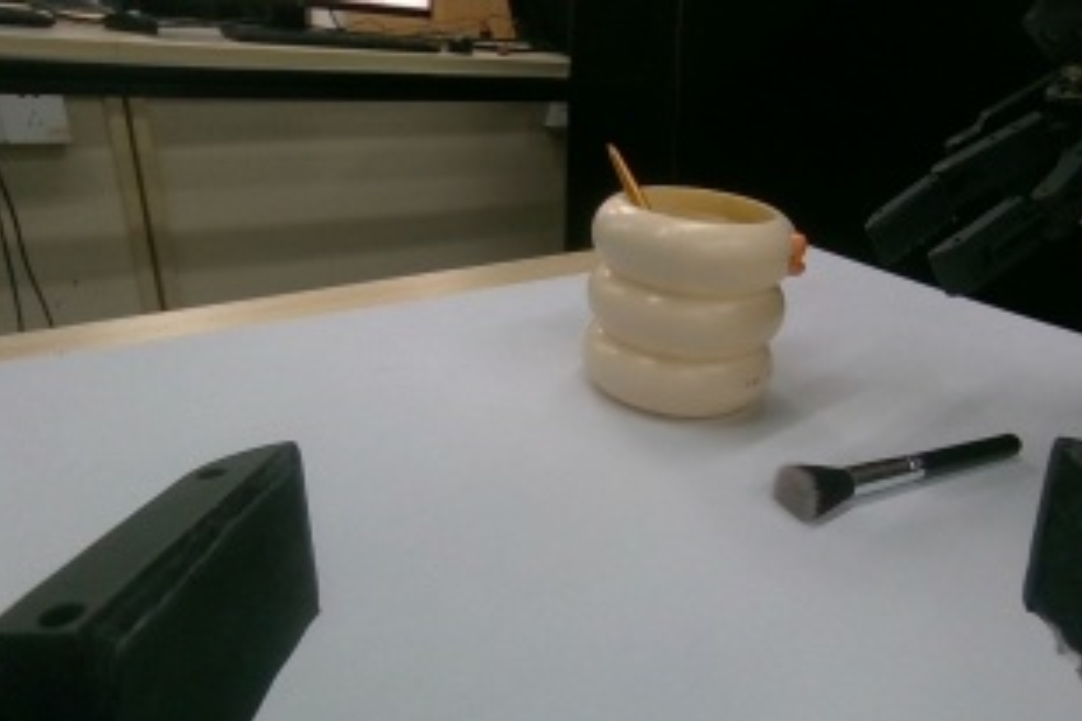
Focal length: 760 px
1. Let me know the depth of the black-handled makeup brush seen at (898, 474). I need it in centimeters.
34.1 cm
2. How far does the camera sit from the cream cup seen at (684, 306) (centimeters)?
35.7 cm
3. Measure the width of the cream cup seen at (684, 306) from the image. I need it in centimeters.
9.5 cm
